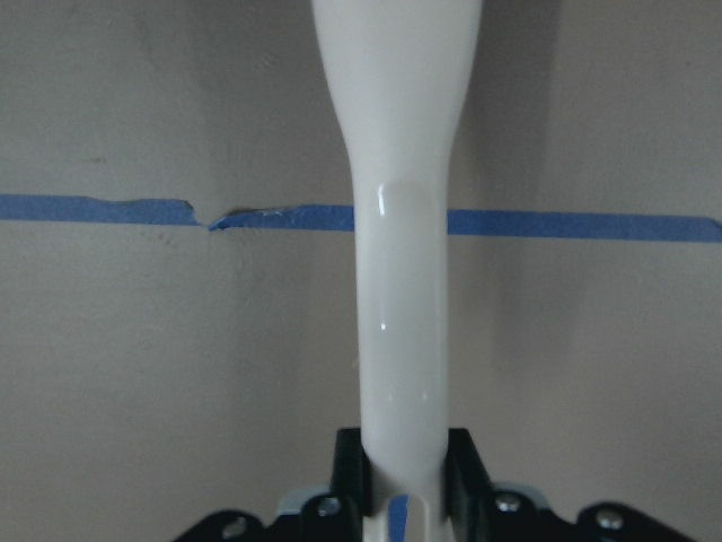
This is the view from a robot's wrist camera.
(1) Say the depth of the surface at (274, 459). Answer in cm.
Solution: The range from the camera to the surface at (274, 459) is 24.4 centimeters.
